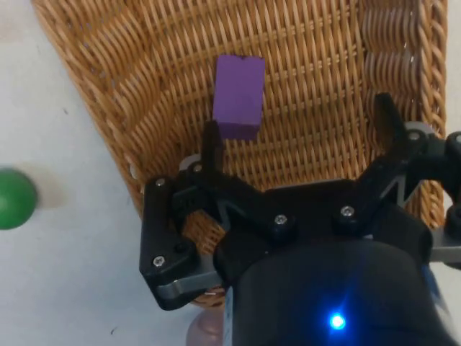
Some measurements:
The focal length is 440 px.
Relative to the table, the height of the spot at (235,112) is 0.04m.
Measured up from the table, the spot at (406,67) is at 0.05m.
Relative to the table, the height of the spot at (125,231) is 0.00m.
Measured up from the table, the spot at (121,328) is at 0.00m.
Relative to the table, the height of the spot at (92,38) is 0.05m.
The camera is 0.28m above the table.
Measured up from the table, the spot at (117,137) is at 0.06m.
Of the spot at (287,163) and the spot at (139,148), the spot at (139,148) is higher.
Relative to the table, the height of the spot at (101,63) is 0.06m.
